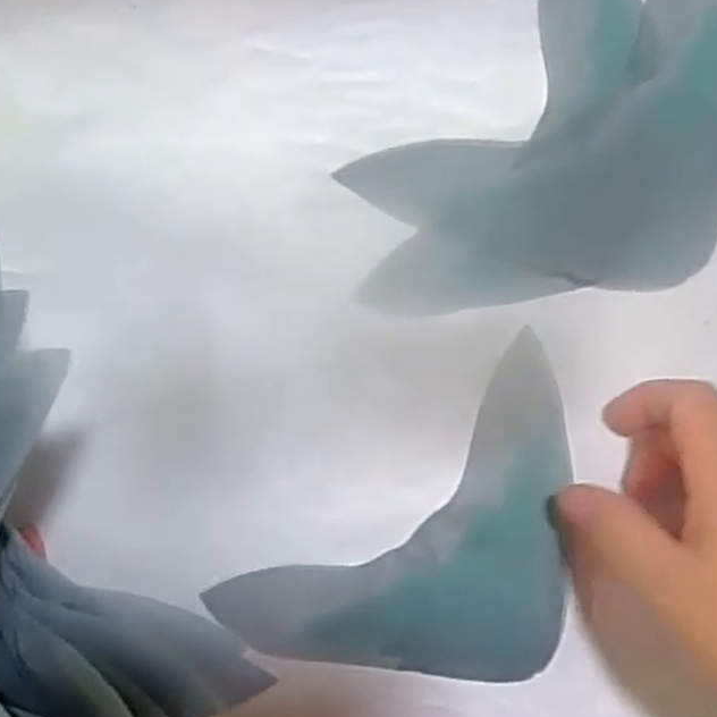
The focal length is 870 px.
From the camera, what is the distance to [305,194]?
0.360m

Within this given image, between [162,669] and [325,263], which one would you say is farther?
[325,263]

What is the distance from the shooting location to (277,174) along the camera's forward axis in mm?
357

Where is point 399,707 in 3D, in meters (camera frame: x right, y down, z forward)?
(0.018, 0.151, 0.379)

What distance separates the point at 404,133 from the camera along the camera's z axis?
1.164ft

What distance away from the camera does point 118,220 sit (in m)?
0.354

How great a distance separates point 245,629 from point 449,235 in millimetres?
186

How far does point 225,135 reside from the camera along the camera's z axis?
34.9cm

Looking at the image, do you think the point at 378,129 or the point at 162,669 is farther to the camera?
the point at 378,129

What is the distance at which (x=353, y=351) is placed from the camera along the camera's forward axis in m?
0.379

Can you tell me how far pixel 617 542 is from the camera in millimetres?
328

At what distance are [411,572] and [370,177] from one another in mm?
167

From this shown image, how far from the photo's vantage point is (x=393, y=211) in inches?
14.24

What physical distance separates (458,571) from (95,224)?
0.690ft

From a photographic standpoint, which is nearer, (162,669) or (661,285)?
(162,669)

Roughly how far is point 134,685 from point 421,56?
0.836ft

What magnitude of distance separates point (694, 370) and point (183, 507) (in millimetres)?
230

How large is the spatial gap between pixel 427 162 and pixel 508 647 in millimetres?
209

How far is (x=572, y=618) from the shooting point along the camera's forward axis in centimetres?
37.9

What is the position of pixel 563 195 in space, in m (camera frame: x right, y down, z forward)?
(0.086, -0.068, 0.362)

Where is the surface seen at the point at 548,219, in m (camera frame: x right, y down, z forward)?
(0.080, -0.059, 0.364)
